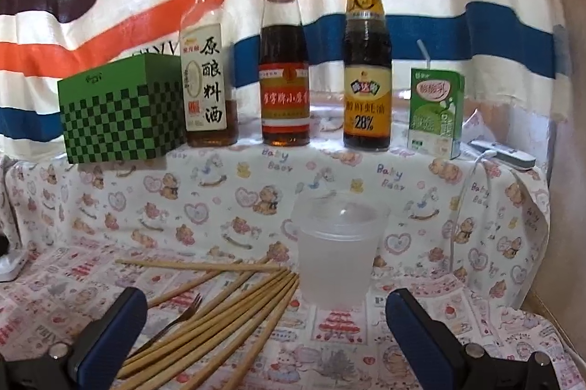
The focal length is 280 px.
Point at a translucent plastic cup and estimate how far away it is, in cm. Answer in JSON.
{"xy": [339, 226], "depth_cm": 24.0}
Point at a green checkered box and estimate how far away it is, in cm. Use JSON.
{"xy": [121, 109], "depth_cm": 30.2}
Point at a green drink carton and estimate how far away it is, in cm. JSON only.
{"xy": [436, 91], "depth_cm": 27.0}
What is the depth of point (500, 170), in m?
0.259
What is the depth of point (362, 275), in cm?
26.6
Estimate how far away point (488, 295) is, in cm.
32.5
